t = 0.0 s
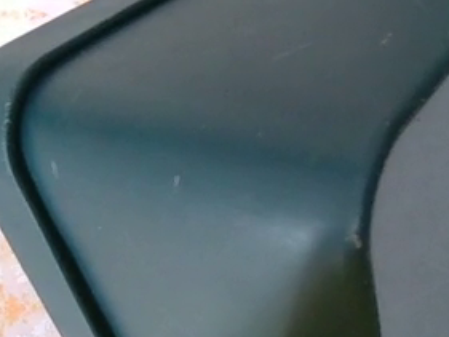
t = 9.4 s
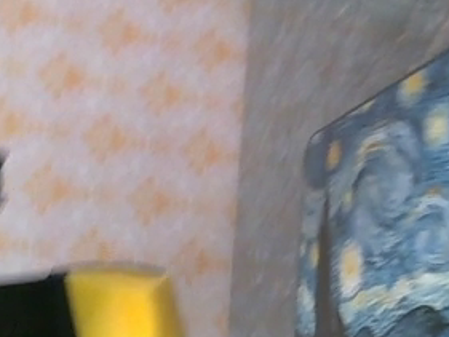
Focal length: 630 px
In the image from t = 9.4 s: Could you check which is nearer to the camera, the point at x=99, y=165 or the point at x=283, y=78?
the point at x=283, y=78
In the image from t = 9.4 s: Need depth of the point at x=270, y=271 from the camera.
23.0 in
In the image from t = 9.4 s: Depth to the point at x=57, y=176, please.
30.7 in
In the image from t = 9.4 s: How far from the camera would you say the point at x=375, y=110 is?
9.4 in
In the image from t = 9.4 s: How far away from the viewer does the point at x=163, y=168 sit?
31.9 in
